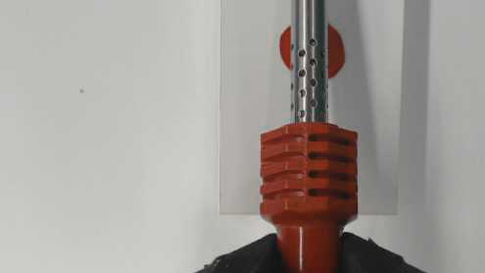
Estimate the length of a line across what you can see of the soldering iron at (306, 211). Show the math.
Physical size ≈ 2.4 cm
Edge pixels: (261, 211), (358, 211)
Apparent size = 358 - 261 = 97 px
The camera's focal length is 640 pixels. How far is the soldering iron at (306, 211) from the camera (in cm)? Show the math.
Distance from the camera = focal length × physical size / apparent size = 640 × 2.4 / 97 = 15.8 cm
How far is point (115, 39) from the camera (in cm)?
19.7
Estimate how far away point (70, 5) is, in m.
0.194
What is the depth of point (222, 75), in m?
0.191
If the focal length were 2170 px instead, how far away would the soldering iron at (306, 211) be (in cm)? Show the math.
Distance from the camera = focal length × physical size / apparent size = 2170 × 2.4 / 97 = 53.7 cm
